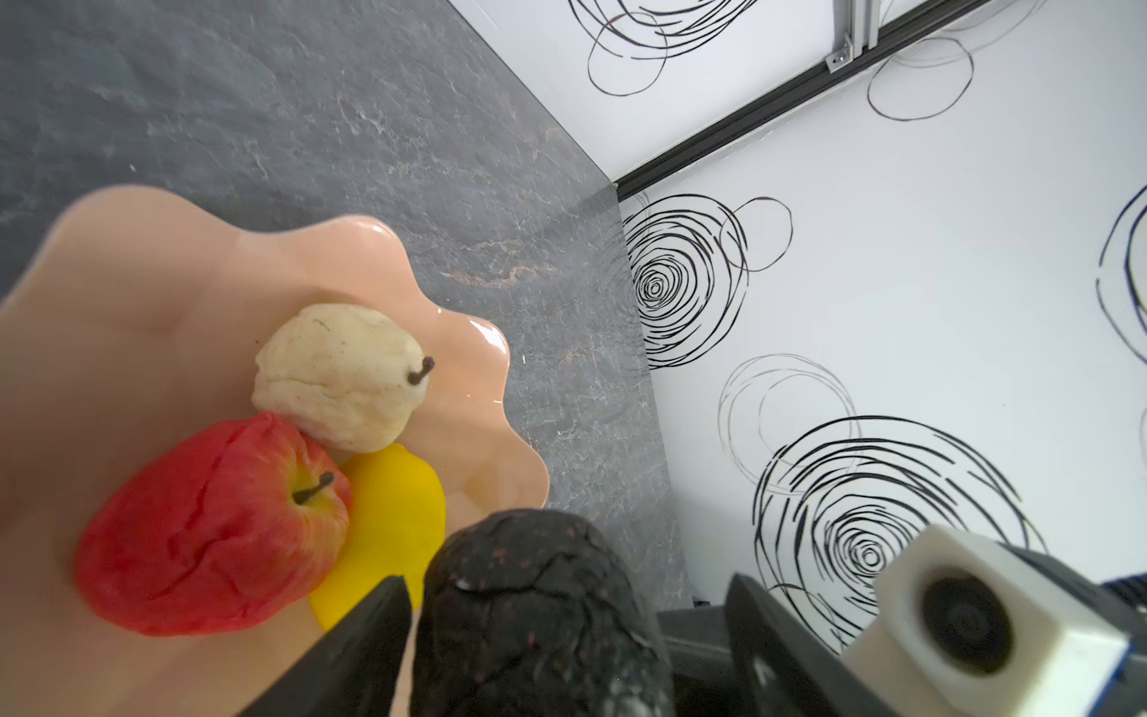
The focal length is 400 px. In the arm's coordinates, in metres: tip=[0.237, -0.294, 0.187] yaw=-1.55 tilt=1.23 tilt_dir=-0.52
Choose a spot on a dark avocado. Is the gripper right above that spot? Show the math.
Dark avocado: pixel (533, 613)
Going straight down, the gripper lands at: (317, 595)
Error right in the image ≈ -0.025 m (measured parallel to the ground, though from here the point appears right of the landing spot)
Error up in the image ≈ -0.001 m
Image right, in the arm's axes = (cos(yaw), sin(yaw)) = (cos(-1.55), sin(-1.55)) = (0.021, -1.000)
Image up, in the arm's axes = (-sin(yaw), cos(yaw)) = (1.000, 0.021)
Move = error right · image right + error up · image up = -0.025 · (0.021, -1.000) + (-0.001) · (1.000, 0.021) = (-0.002, 0.025) m
Goal = tip + move = (0.237, -0.294) + (-0.002, 0.025) = (0.235, -0.269) m
Length of the move = √((-0.002)² + 0.025²) = 0.025 m
Lined up (within 0.02 m)? 0.025 ≥ 0.02, so no
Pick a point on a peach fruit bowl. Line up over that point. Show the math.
Peach fruit bowl: pixel (186, 261)
Going straight down, the gripper lands at: (317, 595)
Error right in the image ≈ -0.070 m
Error up in the image ≈ 0.109 m
Image right, in the arm's axes = (cos(yaw), sin(yaw)) = (cos(-1.55), sin(-1.55)) = (0.021, -1.000)
Image up, in the arm's axes = (-sin(yaw), cos(yaw)) = (1.000, 0.021)
Move = error right · image right + error up · image up = -0.070 · (0.021, -1.000) + 0.109 · (1.000, 0.021) = (0.108, 0.072) m
Goal = tip + move = (0.237, -0.294) + (0.108, 0.072) = (0.345, -0.222) m
Length of the move = √(0.108² + 0.072²) = 0.130 m
Lined up to begin with (within 0.02 m)? 0.130 ≥ 0.02, so no
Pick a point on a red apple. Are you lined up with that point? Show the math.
Red apple: pixel (204, 527)
Going straight down, the gripper lands at: (317, 595)
Error right in the image ≈ -0.043 m
Error up in the image ≈ 0.018 m
Image right, in the arm's axes = (cos(yaw), sin(yaw)) = (cos(-1.55), sin(-1.55)) = (0.021, -1.000)
Image up, in the arm's axes = (-sin(yaw), cos(yaw)) = (1.000, 0.021)
Move = error right · image right + error up · image up = -0.043 · (0.021, -1.000) + 0.018 · (1.000, 0.021) = (0.017, 0.043) m
Goal = tip + move = (0.237, -0.294) + (0.017, 0.043) = (0.254, -0.251) m
Length of the move = √(0.017² + 0.043²) = 0.046 m
Lined up (within 0.02 m)? 0.046 ≥ 0.02, so no
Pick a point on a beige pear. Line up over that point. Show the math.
Beige pear: pixel (339, 374)
Going straight down, the gripper lands at: (317, 595)
Error right in the image ≈ -0.018 m (measured parallel to the ground, though from here the point appears right of the landing spot)
Error up in the image ≈ 0.074 m
Image right, in the arm's axes = (cos(yaw), sin(yaw)) = (cos(-1.55), sin(-1.55)) = (0.021, -1.000)
Image up, in the arm's axes = (-sin(yaw), cos(yaw)) = (1.000, 0.021)
Move = error right · image right + error up · image up = -0.018 · (0.021, -1.000) + 0.074 · (1.000, 0.021) = (0.074, 0.020) m
Goal = tip + move = (0.237, -0.294) + (0.074, 0.020) = (0.311, -0.274) m
Length of the move = √(0.074² + 0.020²) = 0.077 m
Lined up to begin with (within 0.02 m)? 0.077 ≥ 0.02, so no
